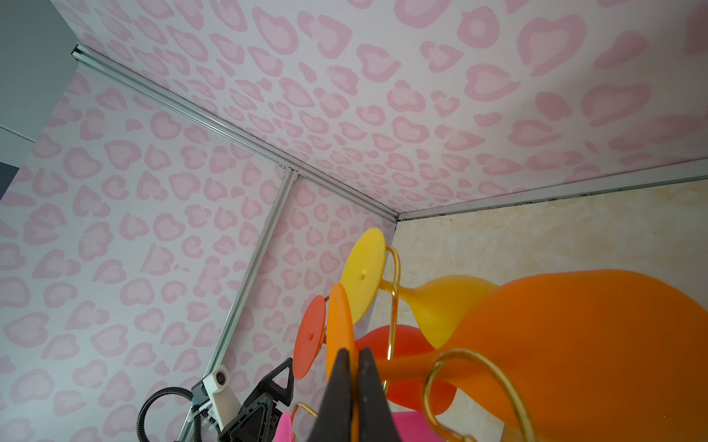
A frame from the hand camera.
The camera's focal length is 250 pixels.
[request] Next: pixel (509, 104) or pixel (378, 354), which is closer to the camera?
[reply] Pixel (378, 354).
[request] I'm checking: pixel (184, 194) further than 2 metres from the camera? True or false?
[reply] False.
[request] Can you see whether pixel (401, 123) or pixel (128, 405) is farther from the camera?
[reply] Pixel (128, 405).
